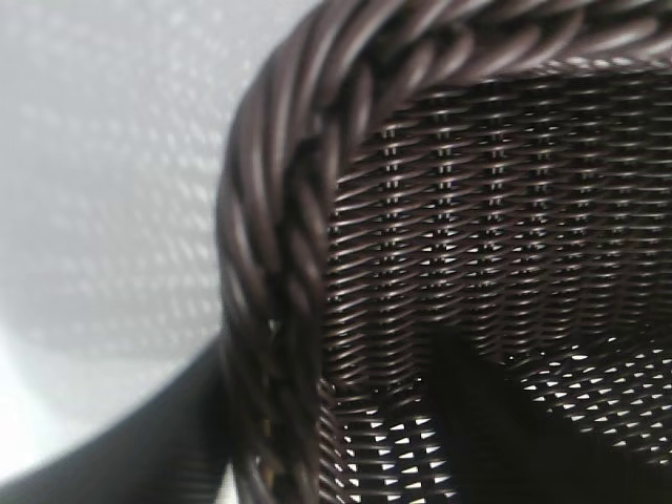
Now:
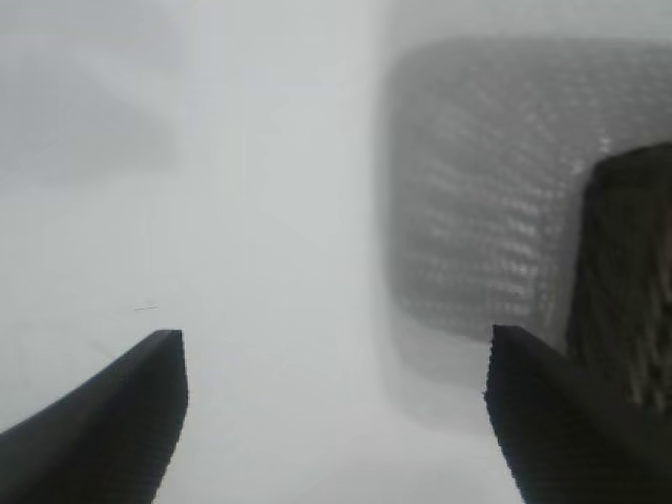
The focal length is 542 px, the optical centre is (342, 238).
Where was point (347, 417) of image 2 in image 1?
out of view
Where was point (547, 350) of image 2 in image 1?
on the gripper
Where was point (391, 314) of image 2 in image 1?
[34, 348]
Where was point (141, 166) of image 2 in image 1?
out of view
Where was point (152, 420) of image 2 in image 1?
on the gripper
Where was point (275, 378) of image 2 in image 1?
out of view
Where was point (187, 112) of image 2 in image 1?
out of view
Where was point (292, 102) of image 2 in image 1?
out of view
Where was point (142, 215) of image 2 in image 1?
out of view
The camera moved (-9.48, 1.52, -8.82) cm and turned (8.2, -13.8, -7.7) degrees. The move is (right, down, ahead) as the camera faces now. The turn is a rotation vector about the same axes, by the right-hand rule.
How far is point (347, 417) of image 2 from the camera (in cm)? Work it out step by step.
In image 1: out of view, so can't triangulate
Estimated depth ≈ 31.4 cm
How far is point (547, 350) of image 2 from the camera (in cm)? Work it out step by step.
In image 1: it moves with the camera, so can't triangulate
Estimated depth ≈ 10.9 cm
